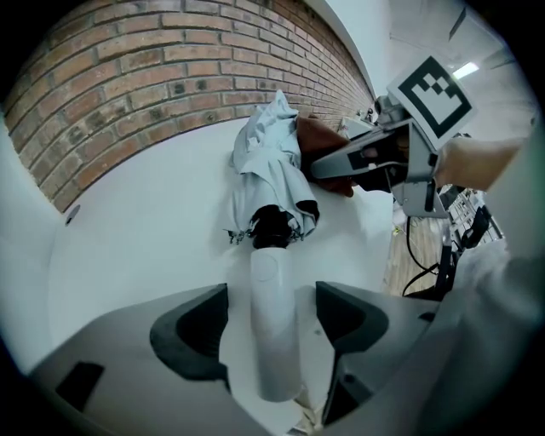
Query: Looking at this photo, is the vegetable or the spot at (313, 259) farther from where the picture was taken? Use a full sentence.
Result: I don't see the vegetable anywhere in the frame.
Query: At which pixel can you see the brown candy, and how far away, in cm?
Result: I'd need a view that shows the brown candy, and this one doesn't.
